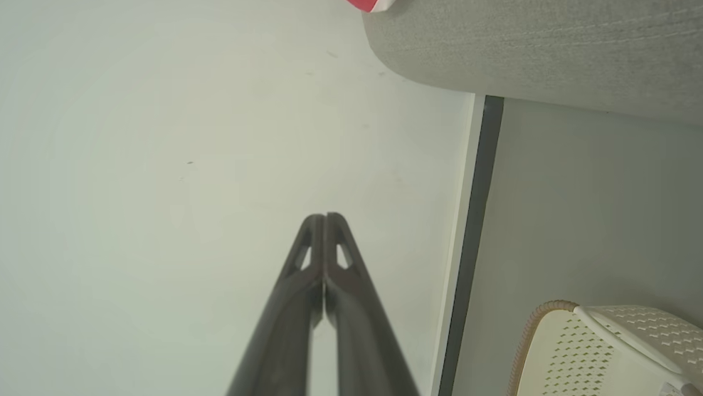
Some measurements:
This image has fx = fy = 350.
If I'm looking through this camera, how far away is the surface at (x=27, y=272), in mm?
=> 561 mm
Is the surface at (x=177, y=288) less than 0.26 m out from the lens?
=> No
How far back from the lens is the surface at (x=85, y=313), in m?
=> 0.606 m
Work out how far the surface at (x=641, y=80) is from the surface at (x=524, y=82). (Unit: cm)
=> 8.1 cm
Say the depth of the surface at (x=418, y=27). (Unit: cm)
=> 30.0 cm
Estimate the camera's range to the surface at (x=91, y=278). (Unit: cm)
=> 59.1 cm
